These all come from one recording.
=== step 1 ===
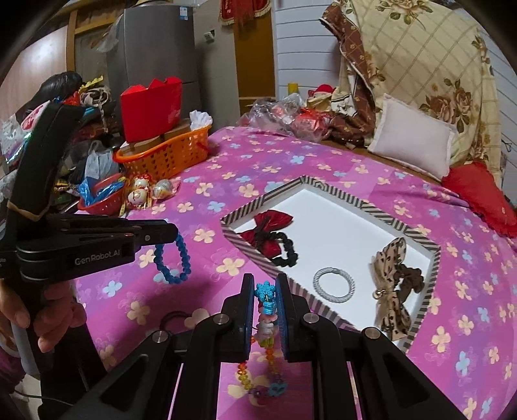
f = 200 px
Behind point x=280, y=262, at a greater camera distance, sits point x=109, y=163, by 0.608 metres.
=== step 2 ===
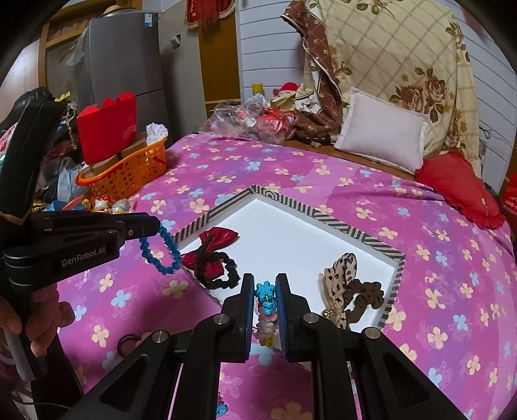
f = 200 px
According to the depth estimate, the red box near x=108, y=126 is 0.371 metres from the camera.
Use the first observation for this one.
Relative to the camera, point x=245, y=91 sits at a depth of 1.215 metres.
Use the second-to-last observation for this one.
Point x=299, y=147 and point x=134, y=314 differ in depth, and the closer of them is point x=134, y=314.
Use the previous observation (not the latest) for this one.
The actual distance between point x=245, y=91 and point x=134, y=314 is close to 1.510 metres.
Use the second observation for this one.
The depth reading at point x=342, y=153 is 0.749 metres.
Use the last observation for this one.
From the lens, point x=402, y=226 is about 0.354 metres away.
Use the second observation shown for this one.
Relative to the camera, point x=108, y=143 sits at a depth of 0.401 metres.
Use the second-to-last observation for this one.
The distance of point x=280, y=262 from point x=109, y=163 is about 1.197 metres.
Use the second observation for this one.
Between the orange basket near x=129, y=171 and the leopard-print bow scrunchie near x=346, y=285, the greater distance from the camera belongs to the orange basket.
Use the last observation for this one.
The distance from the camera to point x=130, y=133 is 0.470 metres.
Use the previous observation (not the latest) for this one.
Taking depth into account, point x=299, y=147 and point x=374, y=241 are 0.489 metres apart.
